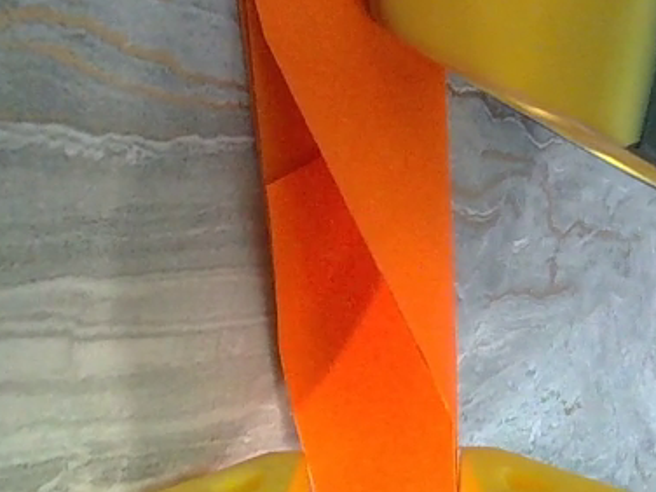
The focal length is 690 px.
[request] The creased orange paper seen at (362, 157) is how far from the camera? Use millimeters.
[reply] 96 mm
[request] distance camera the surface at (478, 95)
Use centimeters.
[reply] 12.4 cm
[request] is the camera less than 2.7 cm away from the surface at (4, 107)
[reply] nope
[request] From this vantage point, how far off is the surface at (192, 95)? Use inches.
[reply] 3.2 in
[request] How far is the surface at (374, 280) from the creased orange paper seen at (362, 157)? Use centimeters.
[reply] 1.8 cm
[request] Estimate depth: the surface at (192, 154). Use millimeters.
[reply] 82 mm
